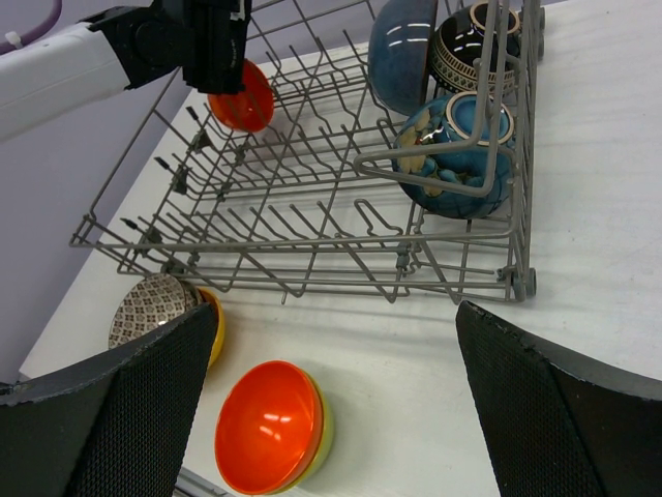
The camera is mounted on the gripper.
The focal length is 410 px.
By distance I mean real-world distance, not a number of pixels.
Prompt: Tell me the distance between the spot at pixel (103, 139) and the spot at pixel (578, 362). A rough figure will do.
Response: ~93 centimetres

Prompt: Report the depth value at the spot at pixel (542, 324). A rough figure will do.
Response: ~36 centimetres

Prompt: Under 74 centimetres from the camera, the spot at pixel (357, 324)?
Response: yes

